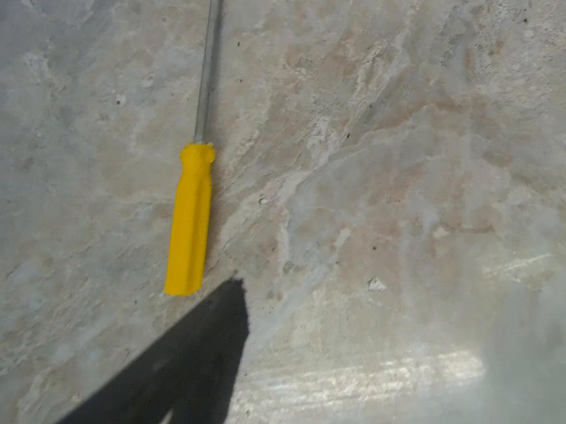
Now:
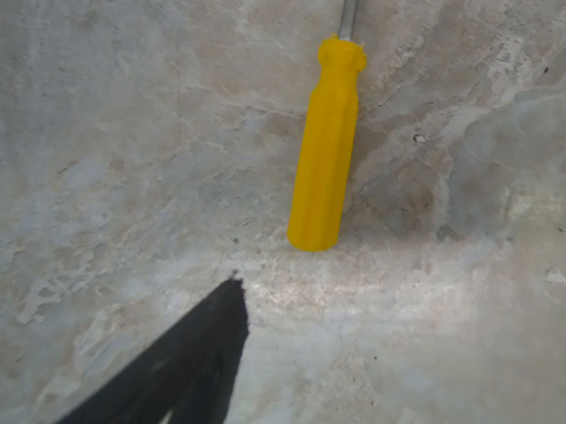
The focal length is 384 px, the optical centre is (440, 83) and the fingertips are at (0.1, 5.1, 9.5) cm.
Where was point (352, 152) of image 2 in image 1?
[209, 221]
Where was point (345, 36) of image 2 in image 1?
[198, 140]
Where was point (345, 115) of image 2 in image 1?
[198, 196]
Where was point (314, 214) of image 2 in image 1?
[178, 270]
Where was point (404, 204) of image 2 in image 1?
[257, 251]
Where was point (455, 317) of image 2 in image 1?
[304, 331]
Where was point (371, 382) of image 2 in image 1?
[245, 395]
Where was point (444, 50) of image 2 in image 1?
[274, 136]
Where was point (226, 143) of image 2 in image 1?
[125, 231]
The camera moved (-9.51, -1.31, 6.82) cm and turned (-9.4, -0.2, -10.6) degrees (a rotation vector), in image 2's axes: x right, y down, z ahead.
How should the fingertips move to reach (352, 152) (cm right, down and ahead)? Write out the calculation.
Same point in image 1: (209, 221)
Lens distortion: small
With the camera's turn undone = (209, 221) rotated by (9.4, 0.2, 10.6) degrees = (204, 111)
Disparity in x = 204 - 352 = -148 px
Pixels from centre = 204 - 440 = -236 px
Depth = (focal length × move right - pixels from centre × move ahead) / disparity = (384 × (-9.51) - (-236) × 6.82) / (-148) = (-3651.84 - (-1609.52)) / (-148) = -2042.32 / (-148) = 13.8 cm
Right of the camera ≈ -3.2 cm
Down from the camera ≈ 2.3 cm
Offset = (right, down, depth) - fingertips = (-3.2, 2.3, 13.8) - (0.1, 5.1, 9.5) = (-3.3, -2.8, 4.3) cm
Between the fingers? no
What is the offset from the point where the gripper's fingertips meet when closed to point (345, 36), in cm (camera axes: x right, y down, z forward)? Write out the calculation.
Same point in image 1: (198, 140)
Lens distortion: small
With the camera's turn undone = (198, 140) rotated by (9.4, 0.2, 10.6) degrees = (200, 32)
Disparity in x = 200 - 345 = -145 px
Pixels from centre = 200 - 440 = -240 px
Depth = (focal length × move right - pixels from centre × move ahead) / disparity = (384 × (-9.51) - (-240) × 6.82) / (-145) = (-3651.84 - (-1636.8)) / (-145) = -2015.04 / (-145) = 13.9 cm
Right of the camera = (x - centre x) × depth / focal length = (345 - 440) × 13.9 / 384 = -3.4 cm
Down from the camera = (y - centre y) × depth / focal length = (36 - 83) × 13.9 / 384 = -1.7 cm
Offset = (right, down, depth) - fingertips = (-3.4, -1.7, 13.9) - (0.1, 5.1, 9.5) = (-3.5, -6.8, 4.4) cm
Between the fingers? no
